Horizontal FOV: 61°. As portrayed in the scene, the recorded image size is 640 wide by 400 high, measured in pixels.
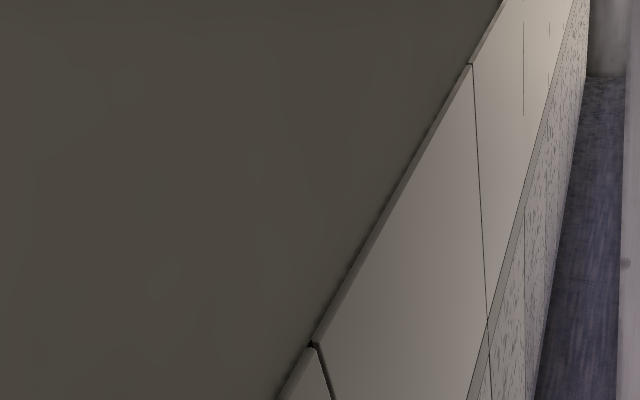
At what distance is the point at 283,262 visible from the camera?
0.24 metres

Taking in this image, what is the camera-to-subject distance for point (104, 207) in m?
0.15

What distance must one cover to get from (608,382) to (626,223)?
466 millimetres

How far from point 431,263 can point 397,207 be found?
104mm

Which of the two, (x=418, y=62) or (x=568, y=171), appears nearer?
(x=418, y=62)

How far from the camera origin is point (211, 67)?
0.610ft

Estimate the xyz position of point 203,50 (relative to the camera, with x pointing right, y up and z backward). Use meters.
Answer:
(-0.039, 0.050, -0.182)

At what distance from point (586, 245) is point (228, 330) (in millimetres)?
1946

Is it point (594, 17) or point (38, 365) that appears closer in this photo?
point (38, 365)

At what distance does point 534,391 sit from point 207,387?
1.47 meters

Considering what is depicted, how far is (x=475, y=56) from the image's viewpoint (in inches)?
20.79

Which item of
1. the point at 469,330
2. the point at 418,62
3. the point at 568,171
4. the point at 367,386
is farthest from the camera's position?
the point at 568,171

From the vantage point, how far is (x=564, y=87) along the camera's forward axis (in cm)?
160.9

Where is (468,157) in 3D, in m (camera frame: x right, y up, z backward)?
(0.144, 0.041, -0.529)

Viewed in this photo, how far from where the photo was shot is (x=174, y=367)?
18.0cm

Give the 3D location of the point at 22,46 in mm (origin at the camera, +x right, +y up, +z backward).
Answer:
(-69, 35, -126)

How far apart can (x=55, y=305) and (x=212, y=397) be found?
0.08m

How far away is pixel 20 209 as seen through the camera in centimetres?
12.8

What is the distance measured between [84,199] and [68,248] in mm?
13

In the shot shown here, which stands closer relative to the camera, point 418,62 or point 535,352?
point 418,62

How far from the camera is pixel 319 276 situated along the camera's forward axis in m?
0.27

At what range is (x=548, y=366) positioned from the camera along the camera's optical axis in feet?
5.01

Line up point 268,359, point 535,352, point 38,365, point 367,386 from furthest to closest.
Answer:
1. point 535,352
2. point 367,386
3. point 268,359
4. point 38,365
